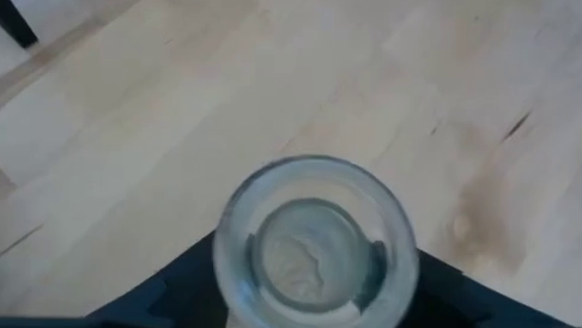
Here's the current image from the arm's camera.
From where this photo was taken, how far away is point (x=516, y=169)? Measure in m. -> 0.240 meters
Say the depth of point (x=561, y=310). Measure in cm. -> 21.6 centimeters
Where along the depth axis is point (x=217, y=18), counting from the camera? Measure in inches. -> 9.8 inches
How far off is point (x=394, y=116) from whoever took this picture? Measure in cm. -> 24.2 centimeters
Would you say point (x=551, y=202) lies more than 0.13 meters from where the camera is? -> Yes
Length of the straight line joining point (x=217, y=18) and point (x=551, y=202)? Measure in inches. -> 9.1 inches
